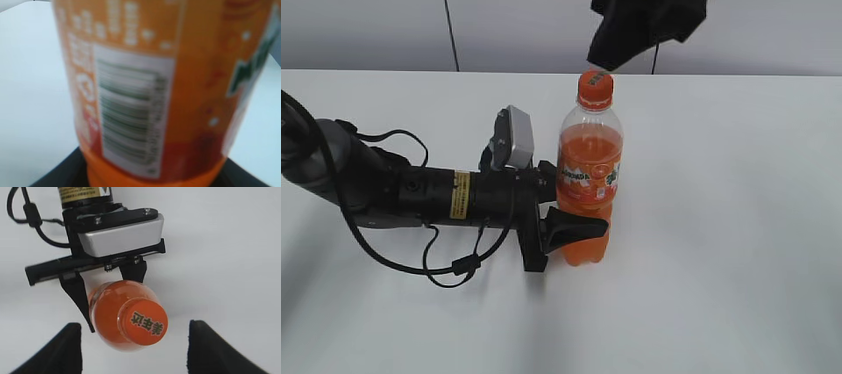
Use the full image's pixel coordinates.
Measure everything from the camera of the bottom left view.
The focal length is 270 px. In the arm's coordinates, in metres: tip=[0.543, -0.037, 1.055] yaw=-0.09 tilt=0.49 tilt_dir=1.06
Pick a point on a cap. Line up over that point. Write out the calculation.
Cap: pixel (144, 319)
Spot straight below the gripper: (115, 325)
Gap right in the image: about 0.016 m
Gap up in the image: about 0.004 m
Image right, in the arm's axes = (cos(yaw), sin(yaw)) = (cos(-0.09), sin(-0.09)) = (0.996, -0.090)
Image up, in the arm's axes = (-sin(yaw), cos(yaw)) = (0.090, 0.996)
Move = gap right * image right + gap up * image up = 0.016 * (0.996, -0.090) + 0.004 * (0.090, 0.996) = (0.016, 0.003) m
Goal = tip + move = (0.543, -0.037) + (0.016, 0.003) = (0.559, -0.034) m
Distance to move = sqrt(0.016^2 + 0.003^2) = 0.016 m
Lined up to begin with (within 0.02 m)? 0.016 < 0.02, so yes
